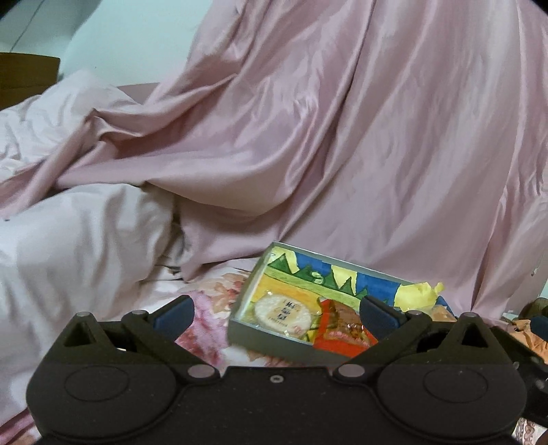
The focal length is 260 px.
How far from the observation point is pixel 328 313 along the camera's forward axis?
0.323m

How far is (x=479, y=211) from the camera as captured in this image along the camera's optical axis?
0.483m

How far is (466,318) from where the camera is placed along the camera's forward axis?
76mm

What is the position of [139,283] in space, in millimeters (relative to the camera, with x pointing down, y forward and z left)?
(75, 351, 213)

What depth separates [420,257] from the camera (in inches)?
21.59

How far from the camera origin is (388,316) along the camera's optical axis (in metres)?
0.099

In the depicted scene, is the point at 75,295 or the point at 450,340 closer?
the point at 450,340

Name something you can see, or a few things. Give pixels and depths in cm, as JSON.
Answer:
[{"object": "large pink satin sheet", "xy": [343, 136], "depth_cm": 42.2}, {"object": "red snack packet", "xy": [346, 337], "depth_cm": 26.1}, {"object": "round white wrapped cracker", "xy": [283, 313], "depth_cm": 30.2}, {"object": "white duvet", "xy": [75, 240], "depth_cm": 19.8}, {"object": "shallow grey box", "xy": [270, 344], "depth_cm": 25.2}]

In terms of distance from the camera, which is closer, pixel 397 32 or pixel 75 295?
pixel 75 295

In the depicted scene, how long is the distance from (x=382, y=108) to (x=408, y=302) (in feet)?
1.408

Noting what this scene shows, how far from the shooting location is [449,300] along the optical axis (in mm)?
578

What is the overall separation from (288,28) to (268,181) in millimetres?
334

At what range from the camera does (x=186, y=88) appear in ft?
1.214

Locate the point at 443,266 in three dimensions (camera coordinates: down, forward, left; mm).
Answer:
(80, 560, -431)

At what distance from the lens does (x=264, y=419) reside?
4.5 centimetres

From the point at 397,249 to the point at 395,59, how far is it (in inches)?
16.78

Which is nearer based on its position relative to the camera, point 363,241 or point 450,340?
point 450,340

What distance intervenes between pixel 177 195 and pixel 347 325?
0.297 m
